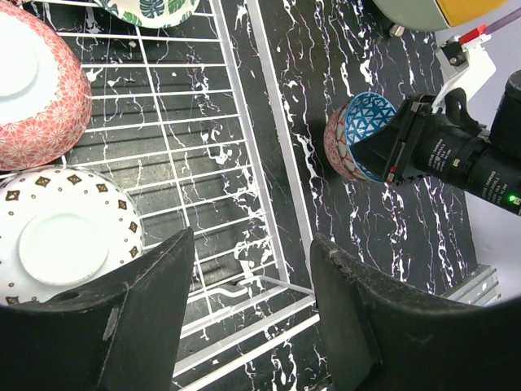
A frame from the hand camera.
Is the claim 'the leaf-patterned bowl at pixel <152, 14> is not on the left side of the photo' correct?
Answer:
no
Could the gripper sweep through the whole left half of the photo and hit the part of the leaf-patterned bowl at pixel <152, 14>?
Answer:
yes
